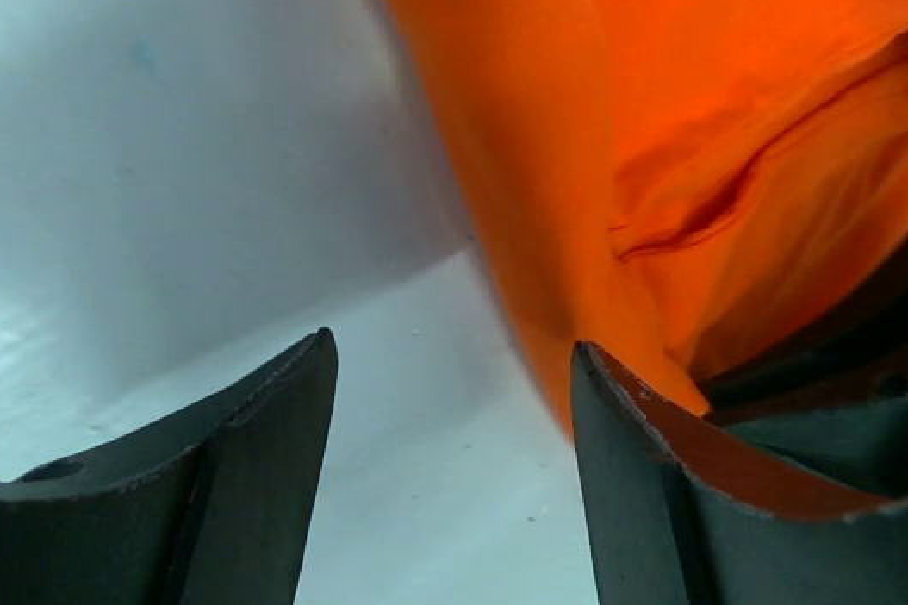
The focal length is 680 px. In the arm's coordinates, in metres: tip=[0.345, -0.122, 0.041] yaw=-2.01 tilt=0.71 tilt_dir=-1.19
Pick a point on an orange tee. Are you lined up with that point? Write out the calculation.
Orange tee: at (708, 71)
Going straight down, the gripper lands at: (393, 301)
Gap right in the picture ≈ 0.101 m
Gap up in the picture ≈ 0.054 m
Picture right, in the arm's axes = (cos(yaw), sin(yaw)) = (cos(-2.01), sin(-2.01)) = (-0.425, -0.905)
Picture up, in the arm's axes = (-sin(yaw), cos(yaw)) = (0.905, -0.425)
Move = gap right × picture right + gap up × picture up = 0.101 × (-0.425, -0.905) + 0.054 × (0.905, -0.425) = (0.006, -0.114) m
Goal = tip + move = (0.345, -0.122) + (0.006, -0.114) = (0.351, -0.236) m
Distance to move = √(0.006² + (-0.114)²) = 0.114 m
Lined up (within 0.02 m)? 0.114 ≥ 0.02, so no
